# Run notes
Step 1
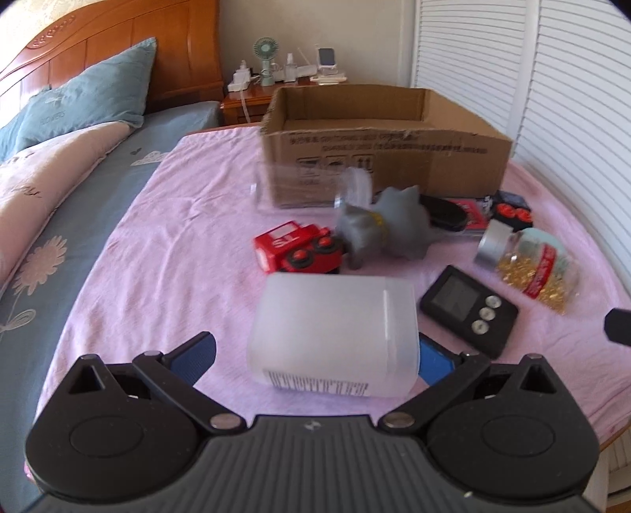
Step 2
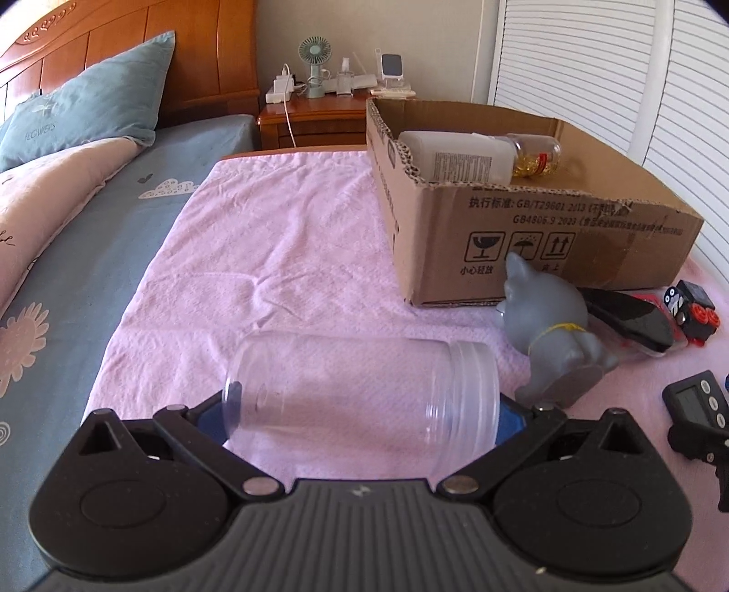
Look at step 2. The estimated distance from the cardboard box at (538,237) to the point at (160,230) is 46.5cm.
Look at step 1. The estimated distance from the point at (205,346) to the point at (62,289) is 37.8cm.
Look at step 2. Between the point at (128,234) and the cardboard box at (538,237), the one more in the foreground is the cardboard box at (538,237).
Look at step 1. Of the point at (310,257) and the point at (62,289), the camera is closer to the point at (310,257).
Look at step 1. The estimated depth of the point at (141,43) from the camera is 76.6cm.
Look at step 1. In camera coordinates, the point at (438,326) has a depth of 18.2cm.
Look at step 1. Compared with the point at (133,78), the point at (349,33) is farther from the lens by 25.0cm.
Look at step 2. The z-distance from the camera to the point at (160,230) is 41.8cm.
